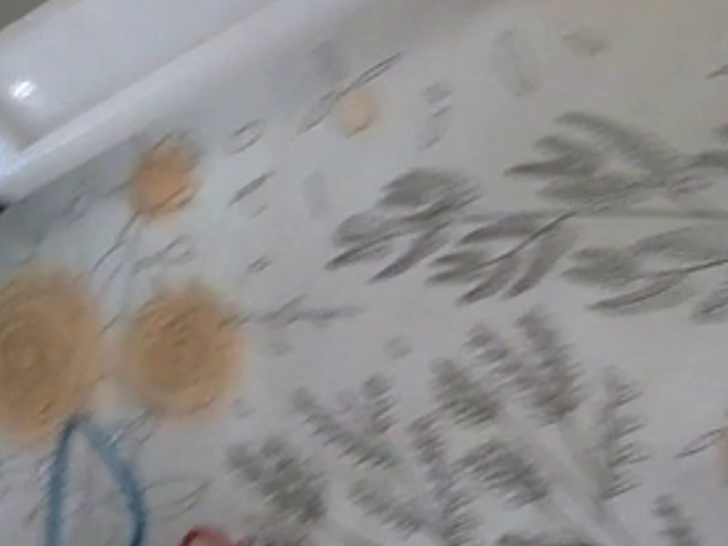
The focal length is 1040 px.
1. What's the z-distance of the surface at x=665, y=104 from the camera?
Its depth is about 0.182 meters.
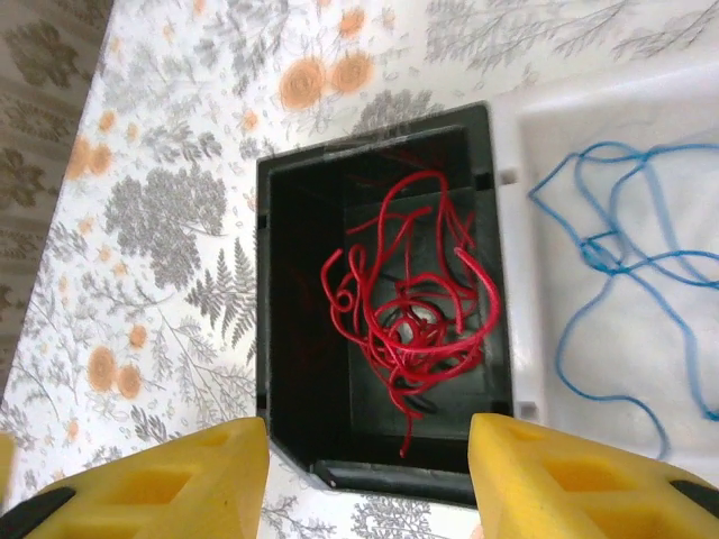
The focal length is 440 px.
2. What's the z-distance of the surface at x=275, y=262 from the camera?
Its depth is about 0.222 meters.
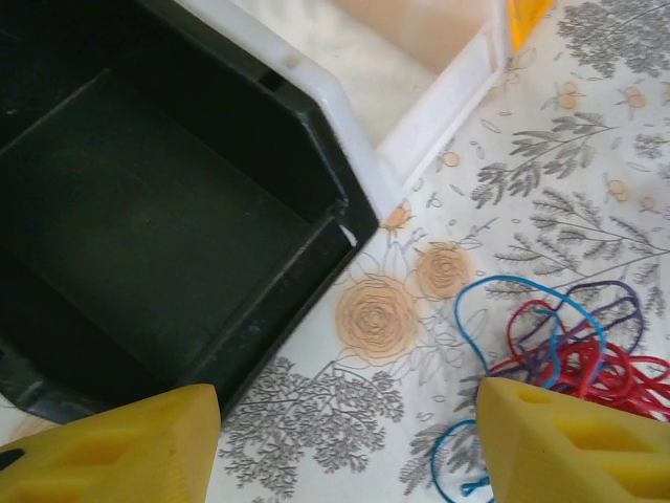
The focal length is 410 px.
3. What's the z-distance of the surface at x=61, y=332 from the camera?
Its depth is about 0.146 meters.
